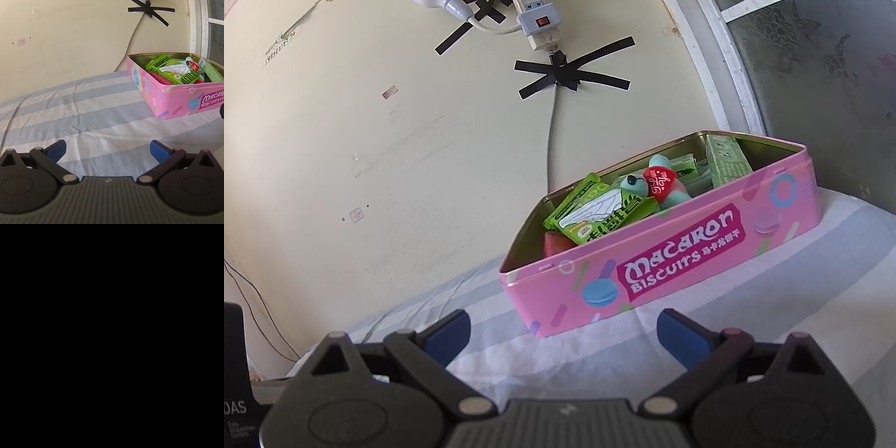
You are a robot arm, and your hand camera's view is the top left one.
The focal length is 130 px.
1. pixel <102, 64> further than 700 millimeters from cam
No.
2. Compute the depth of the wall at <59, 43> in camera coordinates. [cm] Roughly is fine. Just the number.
38
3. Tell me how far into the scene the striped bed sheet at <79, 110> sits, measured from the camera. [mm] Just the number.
294
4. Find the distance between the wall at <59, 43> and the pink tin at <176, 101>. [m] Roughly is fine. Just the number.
0.42
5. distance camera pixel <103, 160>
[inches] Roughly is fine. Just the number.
7
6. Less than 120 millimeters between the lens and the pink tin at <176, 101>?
No.
